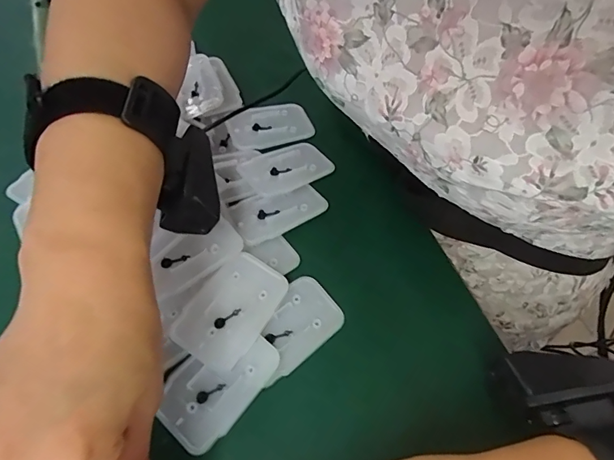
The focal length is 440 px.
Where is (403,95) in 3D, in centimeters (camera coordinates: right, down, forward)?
(4.8, -6.6, 21.4)

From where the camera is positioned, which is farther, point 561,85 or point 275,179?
point 275,179

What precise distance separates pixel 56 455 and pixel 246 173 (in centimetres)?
22.1

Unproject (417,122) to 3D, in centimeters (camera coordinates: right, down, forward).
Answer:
(5.3, -5.2, 20.9)

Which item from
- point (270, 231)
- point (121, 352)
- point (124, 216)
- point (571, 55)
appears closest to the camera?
point (571, 55)

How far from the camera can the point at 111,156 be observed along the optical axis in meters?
0.20

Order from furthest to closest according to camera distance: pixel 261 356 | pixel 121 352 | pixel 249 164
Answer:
pixel 249 164, pixel 261 356, pixel 121 352

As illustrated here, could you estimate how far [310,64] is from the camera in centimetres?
25.6

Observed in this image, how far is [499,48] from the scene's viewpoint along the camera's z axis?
0.17 metres

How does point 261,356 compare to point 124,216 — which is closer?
point 124,216

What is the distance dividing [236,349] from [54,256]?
0.11m

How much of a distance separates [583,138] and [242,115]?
26.3 centimetres

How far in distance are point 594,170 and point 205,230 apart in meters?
0.20

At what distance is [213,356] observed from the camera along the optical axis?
10.10 inches

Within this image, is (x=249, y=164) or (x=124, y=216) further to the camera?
(x=249, y=164)

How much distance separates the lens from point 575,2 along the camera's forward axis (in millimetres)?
155

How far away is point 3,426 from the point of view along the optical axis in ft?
0.51

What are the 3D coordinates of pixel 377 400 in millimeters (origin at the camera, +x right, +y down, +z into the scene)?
(44, 107, 272)

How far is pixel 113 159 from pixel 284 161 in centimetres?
15.9

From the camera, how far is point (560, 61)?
155mm

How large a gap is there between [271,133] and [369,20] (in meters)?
0.16

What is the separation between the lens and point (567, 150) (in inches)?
6.50

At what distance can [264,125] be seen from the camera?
14.39 inches
